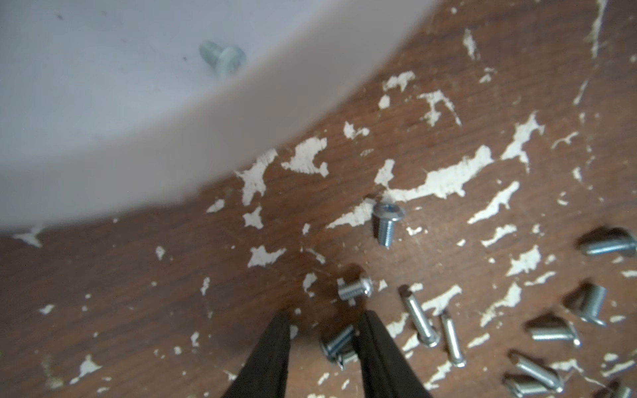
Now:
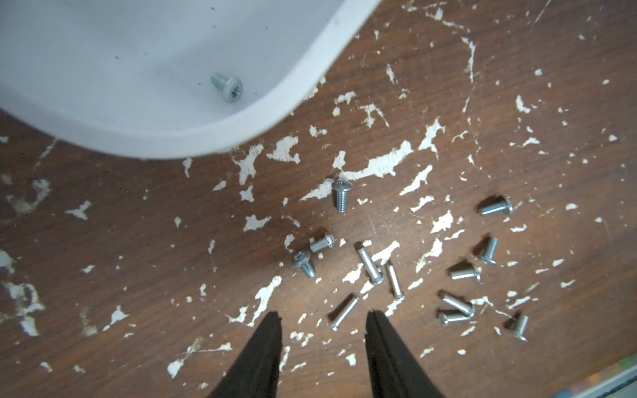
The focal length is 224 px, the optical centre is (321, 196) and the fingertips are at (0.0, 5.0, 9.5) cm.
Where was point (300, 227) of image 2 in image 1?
[326, 264]
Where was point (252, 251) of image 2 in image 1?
[260, 293]
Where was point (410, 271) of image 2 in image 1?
[472, 325]
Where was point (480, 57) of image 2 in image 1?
[611, 19]
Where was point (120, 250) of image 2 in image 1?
[87, 288]
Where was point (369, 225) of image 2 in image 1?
[421, 263]
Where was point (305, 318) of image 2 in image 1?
[327, 378]
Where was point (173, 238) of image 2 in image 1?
[155, 274]
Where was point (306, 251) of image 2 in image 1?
[332, 295]
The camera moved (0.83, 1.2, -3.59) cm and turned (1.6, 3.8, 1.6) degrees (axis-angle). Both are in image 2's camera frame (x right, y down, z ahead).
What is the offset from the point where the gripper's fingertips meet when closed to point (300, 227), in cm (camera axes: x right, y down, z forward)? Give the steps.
Same point in image 1: (326, 264)
Lens distortion: small
Corrected for the turn = (326, 264) rotated by (-1.6, -3.8, -1.6) degrees = (313, 271)
Parallax in y = 271 - 227 = 44 px
Pixels from centre = 271 - 196 = 75 px
Depth = (focal length * move down - pixels from centre * move ahead) / parallax = (224 * 1.2 - 75 * (-3.59)) / 44 = (268.8 - (-269.25)) / 44 = 538.05 / 44 = 12.2 cm
Right of the camera = (x - centre x) * depth / focal length = (300 - 321) * 12.2 / 224 = -1.1 cm
Down from the camera = (y - centre y) * depth / focal length = (227 - 196) * 12.2 / 224 = 1.7 cm
From the fingertips = (right, down, depth) - fingertips = (-1.1, 1.7, 12.2) - (0.0, 5.0, 9.5) = (-1.1, -3.3, 2.7) cm
Between the fingers? no
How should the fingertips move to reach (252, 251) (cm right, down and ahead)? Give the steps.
Same point in image 1: (260, 293)
Lens distortion: small
Corrected for the turn = (260, 293) rotated by (-1.6, -3.8, -1.6) degrees = (246, 305)
Parallax in y = 305 - 251 = 54 px
Pixels from centre = 305 - 196 = 109 px
Depth = (focal length * move down - pixels from centre * move ahead) / parallax = (224 * 1.2 - 109 * (-3.59)) / 54 = (268.8 - (-391.31)) / 54 = 660.11 / 54 = 12.2 cm
Right of the camera ~ -3.7 cm
Down from the camera ~ 2.8 cm
From the fingertips = (right, down, depth) - fingertips = (-3.7, 2.8, 12.2) - (0.0, 5.0, 9.5) = (-3.7, -2.2, 2.7) cm
Between the fingers? no
